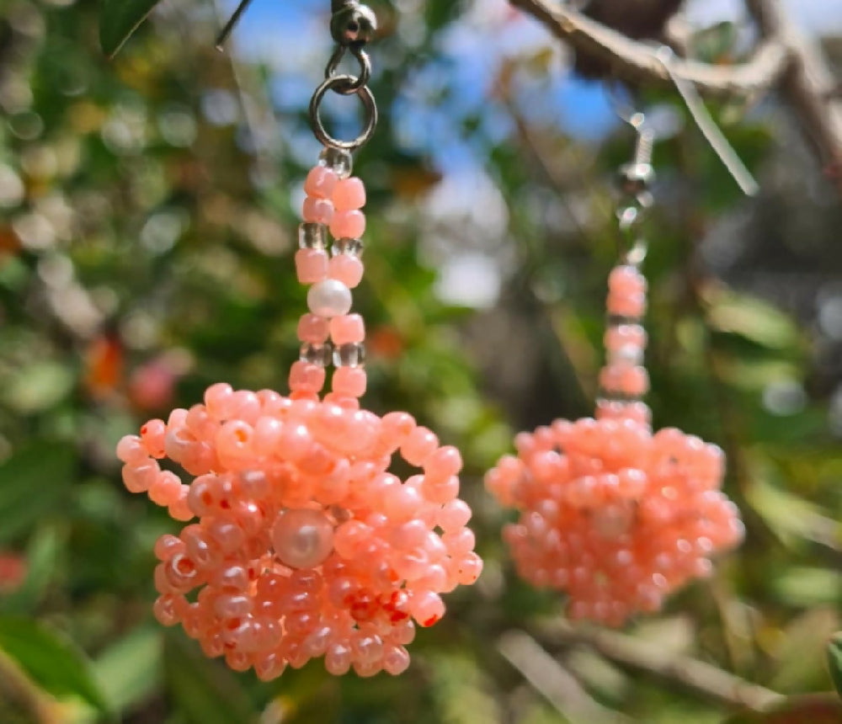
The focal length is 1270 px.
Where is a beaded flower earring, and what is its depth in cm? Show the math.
Location: (616, 471)
Endpoints: (608, 623), (637, 114)
Size in the image = √((637 - 608)² + (623 - 114)²) = 510 px
Real size ≈ 5.0 cm
Distance = focal length · real size / size in the image = 1270 · 5.0 / 510 = 12.5 cm
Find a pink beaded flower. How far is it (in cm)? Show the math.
Location: (306, 492)
Endpoints: (298, 664), (323, 155)
Size in the image = √((323 - 298)² + (664 - 155)²) = 510 px
Real size ≈ 3.9 cm
Distance = focal length · real size / size in the image = 1270 · 3.9 / 510 = 9.7 cm
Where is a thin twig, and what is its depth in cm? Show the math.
Location: (663, 664)
Endpoints: (542, 625), (778, 701)
Size in the image = √((778 - 542)² + (701 - 625)²) = 248 px
Real size ≈ 3.3 cm
Distance = focal length · real size / size in the image = 1270 · 3.3 / 248 = 16.9 cm
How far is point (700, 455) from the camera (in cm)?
12.2
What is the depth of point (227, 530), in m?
0.10
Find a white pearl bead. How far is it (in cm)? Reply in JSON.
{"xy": [302, 538], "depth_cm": 9.5}
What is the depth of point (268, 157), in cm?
21.2
